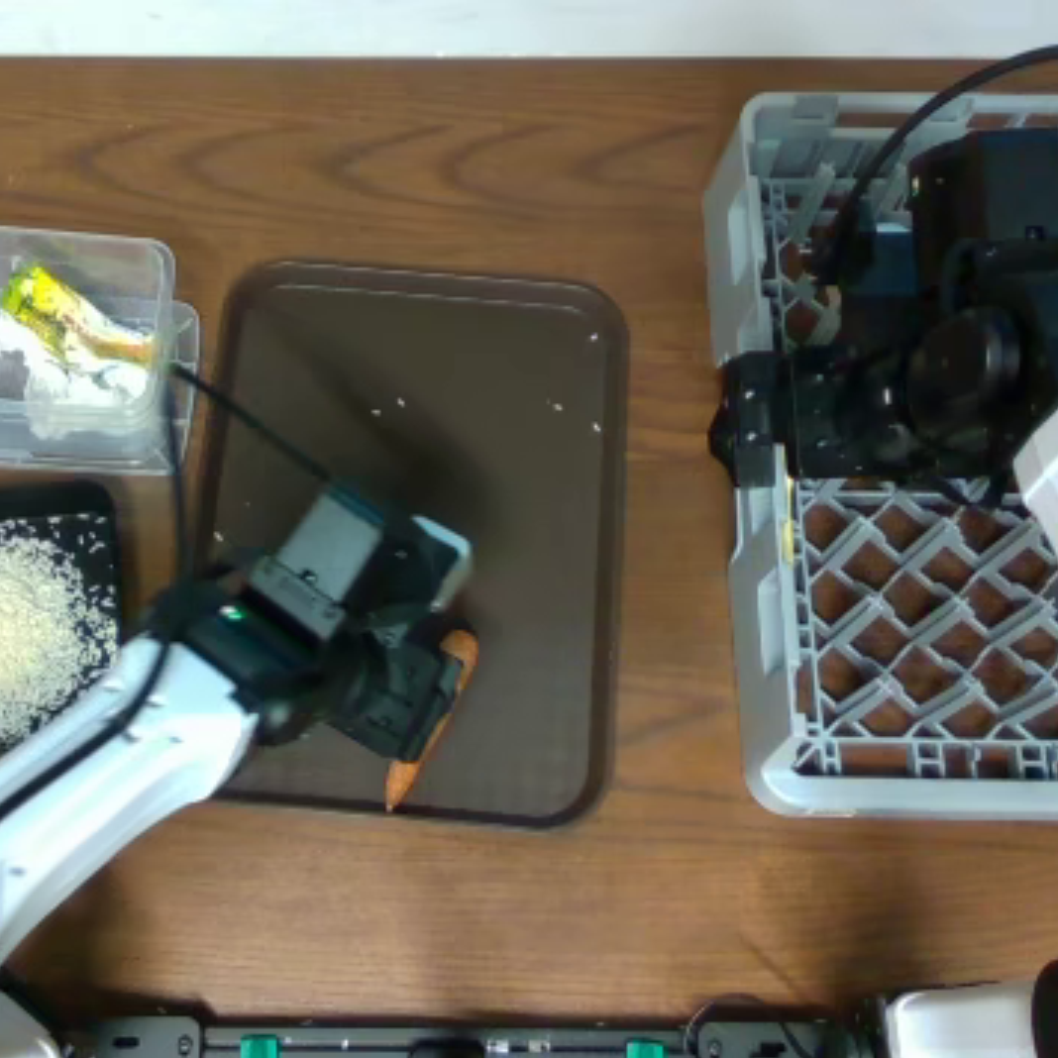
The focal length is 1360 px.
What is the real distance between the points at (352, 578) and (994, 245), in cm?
30.7
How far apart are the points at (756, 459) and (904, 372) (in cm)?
8.6
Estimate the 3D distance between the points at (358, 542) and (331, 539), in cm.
1.3
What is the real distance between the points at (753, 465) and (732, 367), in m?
0.05
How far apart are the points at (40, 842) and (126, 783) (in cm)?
4.6
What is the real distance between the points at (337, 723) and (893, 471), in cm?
32.1
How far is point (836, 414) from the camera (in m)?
0.66
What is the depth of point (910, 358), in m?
0.61
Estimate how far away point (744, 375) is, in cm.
67.2
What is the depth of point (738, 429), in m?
0.67
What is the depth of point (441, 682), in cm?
74.4
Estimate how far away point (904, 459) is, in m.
0.64
